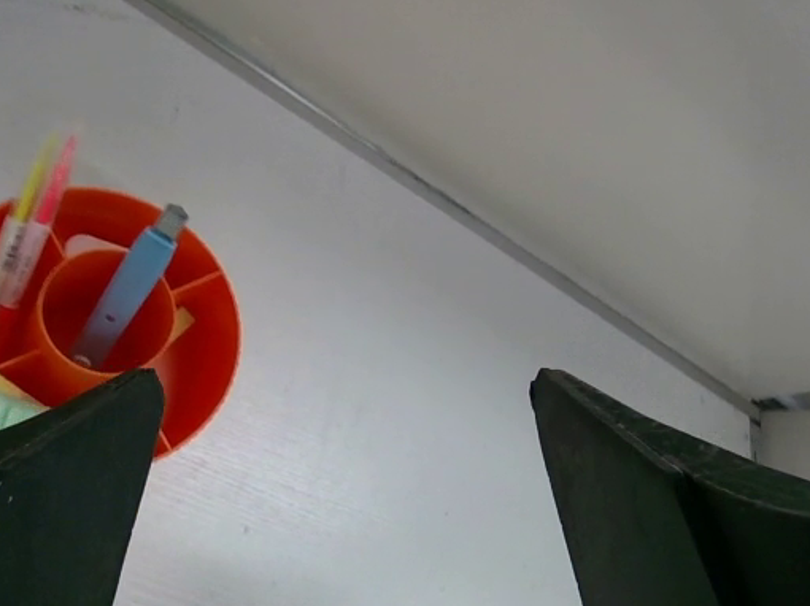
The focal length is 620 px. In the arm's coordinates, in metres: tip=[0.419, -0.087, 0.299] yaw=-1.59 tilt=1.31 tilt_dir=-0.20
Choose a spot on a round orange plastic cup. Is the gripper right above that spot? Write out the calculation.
Round orange plastic cup: pixel (26, 351)
Spot straight below the gripper: (98, 481)
Error right in the picture: about -0.056 m
Error up in the picture: about 0.054 m
Picture right, in the arm's axes = (cos(yaw), sin(yaw)) = (cos(-1.59), sin(-1.59)) = (-0.019, -1.000)
Picture up, in the arm's axes = (-sin(yaw), cos(yaw)) = (1.000, -0.019)
Move = error right * picture right + error up * picture up = -0.056 * (-0.019, -1.000) + 0.054 * (1.000, -0.019) = (0.055, 0.055) m
Target = tip + move = (0.419, -0.087) + (0.055, 0.055) = (0.474, -0.032) m
Distance to move = sqrt(0.055^2 + 0.055^2) = 0.078 m
Lined up (within 0.02 m)? 0.078 >= 0.02, so no
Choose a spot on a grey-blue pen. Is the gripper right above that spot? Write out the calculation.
Grey-blue pen: pixel (150, 256)
Spot straight below the gripper: (98, 481)
Error right in the picture: about -0.016 m, after correcting for the viewing angle (in raw pixels, the point is right of the landing spot)
Error up in the picture: about 0.093 m
Picture right, in the arm's axes = (cos(yaw), sin(yaw)) = (cos(-1.59), sin(-1.59)) = (-0.019, -1.000)
Picture up, in the arm's axes = (-sin(yaw), cos(yaw)) = (1.000, -0.019)
Move = error right * picture right + error up * picture up = -0.016 * (-0.019, -1.000) + 0.093 * (1.000, -0.019) = (0.093, 0.014) m
Target = tip + move = (0.419, -0.087) + (0.093, 0.014) = (0.512, -0.073) m
Distance to move = sqrt(0.093^2 + 0.014^2) = 0.094 m
Lined up (within 0.02 m)? 0.094 >= 0.02, so no
